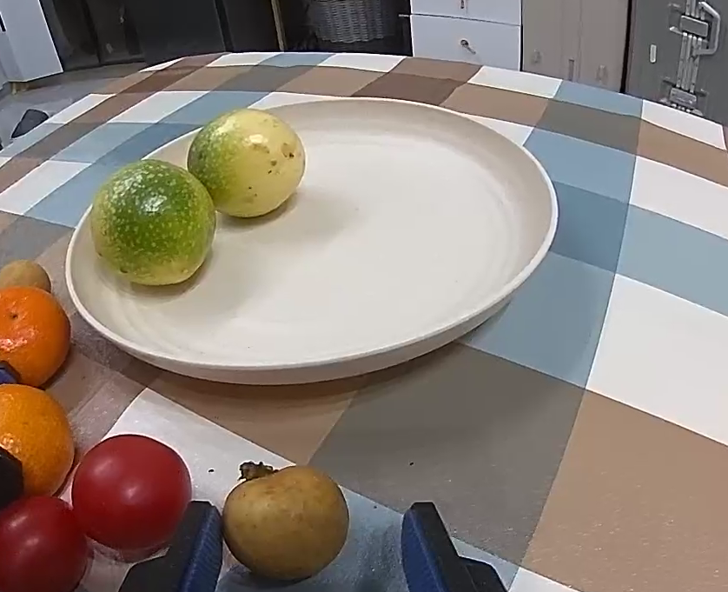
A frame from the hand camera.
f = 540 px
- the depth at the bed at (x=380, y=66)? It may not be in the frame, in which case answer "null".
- null
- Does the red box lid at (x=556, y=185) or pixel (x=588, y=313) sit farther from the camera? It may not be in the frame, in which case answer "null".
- null
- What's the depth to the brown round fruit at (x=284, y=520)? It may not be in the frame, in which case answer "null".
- 11.3 centimetres
